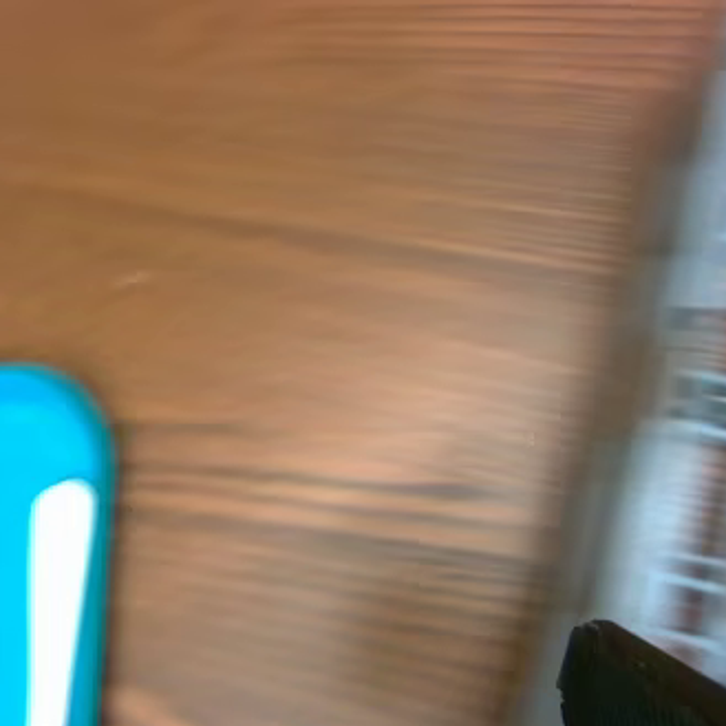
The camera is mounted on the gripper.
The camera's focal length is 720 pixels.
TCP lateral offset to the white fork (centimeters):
left 9.1
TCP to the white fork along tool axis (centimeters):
19.2
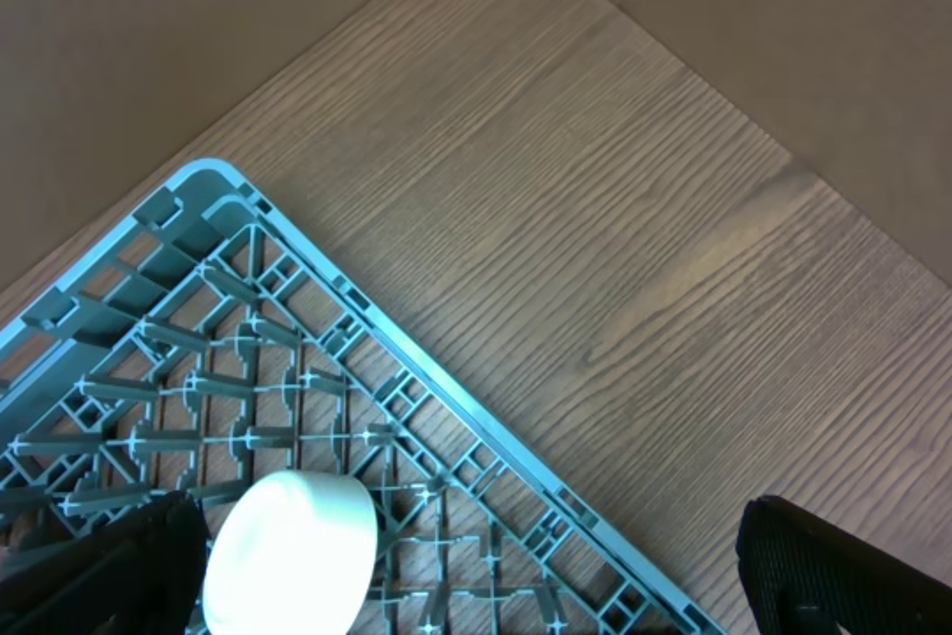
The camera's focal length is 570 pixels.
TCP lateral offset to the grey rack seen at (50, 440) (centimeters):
left 29.1
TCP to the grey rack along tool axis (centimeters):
24.4
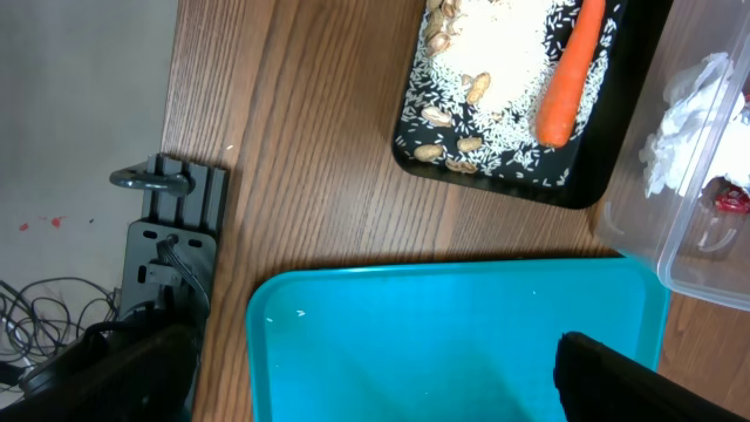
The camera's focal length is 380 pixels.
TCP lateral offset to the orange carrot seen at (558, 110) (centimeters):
right 14.9
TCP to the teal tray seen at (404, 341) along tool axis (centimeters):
21.1
